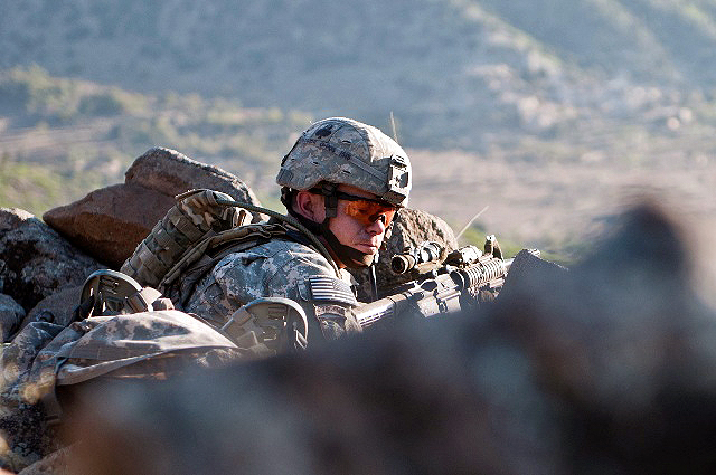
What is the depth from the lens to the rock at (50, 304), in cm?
1142.8
